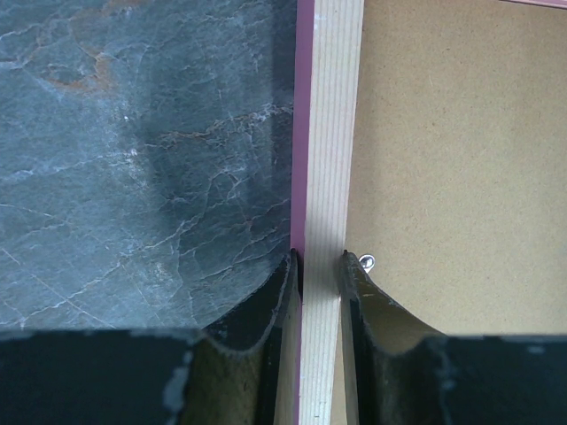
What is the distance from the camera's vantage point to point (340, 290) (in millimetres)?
132

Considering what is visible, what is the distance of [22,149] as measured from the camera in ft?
0.405

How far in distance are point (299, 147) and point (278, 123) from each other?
1.2cm

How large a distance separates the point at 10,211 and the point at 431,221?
15.2cm

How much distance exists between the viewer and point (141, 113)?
0.415 feet

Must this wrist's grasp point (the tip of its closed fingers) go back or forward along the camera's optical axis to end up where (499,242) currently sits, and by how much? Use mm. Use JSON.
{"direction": "forward", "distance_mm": 24}

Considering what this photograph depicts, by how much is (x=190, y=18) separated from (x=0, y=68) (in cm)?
5.3

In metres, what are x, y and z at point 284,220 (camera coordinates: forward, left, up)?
(0.151, -0.001, -0.003)

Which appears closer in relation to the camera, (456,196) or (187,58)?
(187,58)

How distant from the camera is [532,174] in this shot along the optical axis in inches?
6.39

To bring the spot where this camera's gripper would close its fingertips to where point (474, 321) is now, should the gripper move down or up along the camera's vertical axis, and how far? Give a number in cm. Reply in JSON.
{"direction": "down", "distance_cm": 3.8}

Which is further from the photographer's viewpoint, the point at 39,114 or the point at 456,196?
the point at 456,196

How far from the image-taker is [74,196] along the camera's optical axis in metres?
0.131

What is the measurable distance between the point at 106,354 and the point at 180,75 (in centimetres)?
10.7

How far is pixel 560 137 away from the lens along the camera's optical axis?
15.8 centimetres

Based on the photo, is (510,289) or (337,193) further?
(510,289)

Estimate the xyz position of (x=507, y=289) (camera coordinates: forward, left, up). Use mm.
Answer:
(186, -116, -40)

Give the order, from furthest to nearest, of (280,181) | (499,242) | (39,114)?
(499,242) → (280,181) → (39,114)

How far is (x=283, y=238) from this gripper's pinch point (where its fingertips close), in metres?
0.018

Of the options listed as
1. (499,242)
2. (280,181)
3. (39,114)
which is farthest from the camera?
(499,242)

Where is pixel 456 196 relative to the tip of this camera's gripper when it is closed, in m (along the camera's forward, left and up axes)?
(0.009, -0.060, 0.026)

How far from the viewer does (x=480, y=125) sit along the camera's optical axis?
0.148m

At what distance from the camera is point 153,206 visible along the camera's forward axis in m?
0.138

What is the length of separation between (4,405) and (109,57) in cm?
11.0

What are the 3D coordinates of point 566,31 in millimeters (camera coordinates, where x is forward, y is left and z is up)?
(140, -113, 72)

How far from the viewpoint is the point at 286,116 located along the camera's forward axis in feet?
0.448

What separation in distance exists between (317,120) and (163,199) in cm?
6.0
